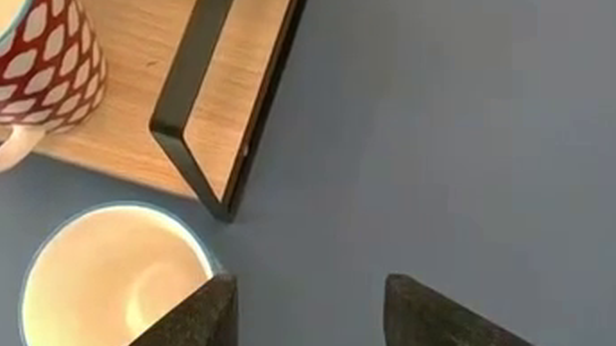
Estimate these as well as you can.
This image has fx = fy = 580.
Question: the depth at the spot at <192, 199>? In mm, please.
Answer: 350 mm

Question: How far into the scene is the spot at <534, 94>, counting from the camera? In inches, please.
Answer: 14.2 in

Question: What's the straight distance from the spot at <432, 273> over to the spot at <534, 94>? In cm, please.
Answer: 12.5 cm

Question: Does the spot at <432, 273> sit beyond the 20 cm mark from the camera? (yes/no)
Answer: yes

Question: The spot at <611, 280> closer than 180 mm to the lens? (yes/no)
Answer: no

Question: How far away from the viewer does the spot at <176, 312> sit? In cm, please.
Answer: 8.5 cm

